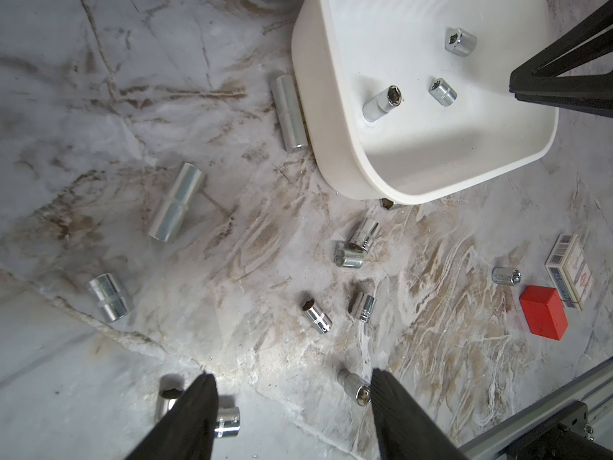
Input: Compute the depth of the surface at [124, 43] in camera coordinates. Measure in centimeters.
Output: 15.4 centimeters.
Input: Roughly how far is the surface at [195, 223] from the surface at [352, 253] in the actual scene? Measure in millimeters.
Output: 120 millimeters.
